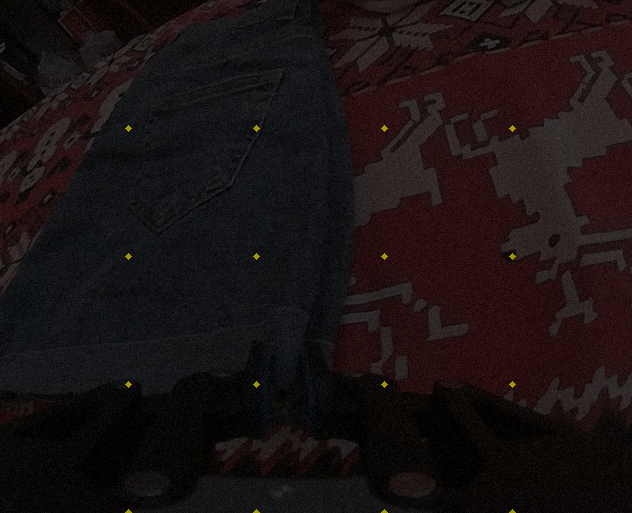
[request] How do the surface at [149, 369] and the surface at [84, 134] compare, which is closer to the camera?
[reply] the surface at [149, 369]
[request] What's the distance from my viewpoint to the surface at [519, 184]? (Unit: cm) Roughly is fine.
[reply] 20 cm
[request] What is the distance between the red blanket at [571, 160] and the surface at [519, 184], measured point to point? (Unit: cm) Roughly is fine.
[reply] 3 cm
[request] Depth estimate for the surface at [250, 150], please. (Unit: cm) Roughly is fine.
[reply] 27 cm
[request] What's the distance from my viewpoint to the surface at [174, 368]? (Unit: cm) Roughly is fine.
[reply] 19 cm
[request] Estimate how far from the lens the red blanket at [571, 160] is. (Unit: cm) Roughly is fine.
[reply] 19 cm
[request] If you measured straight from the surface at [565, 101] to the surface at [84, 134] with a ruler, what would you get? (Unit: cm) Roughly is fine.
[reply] 47 cm
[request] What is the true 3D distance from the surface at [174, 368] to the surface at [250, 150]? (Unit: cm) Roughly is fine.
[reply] 14 cm
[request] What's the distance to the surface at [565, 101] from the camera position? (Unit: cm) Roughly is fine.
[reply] 21 cm
